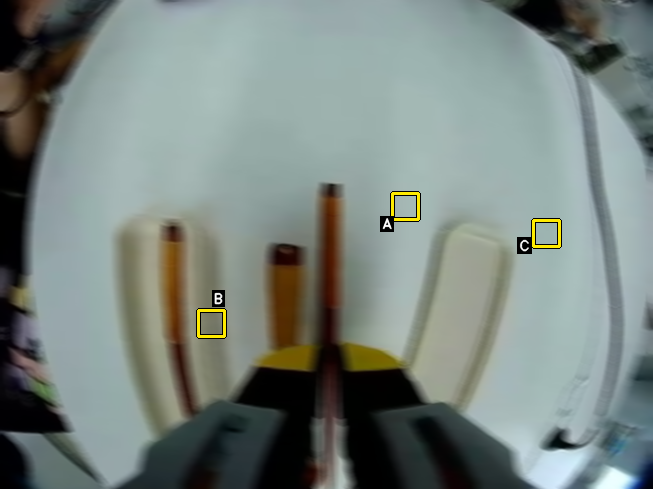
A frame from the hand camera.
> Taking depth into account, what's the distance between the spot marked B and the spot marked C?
0.237 metres.
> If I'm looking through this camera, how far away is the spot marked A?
0.130 metres.
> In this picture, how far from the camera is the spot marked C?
0.141 metres.
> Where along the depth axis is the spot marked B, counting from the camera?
0.120 metres.
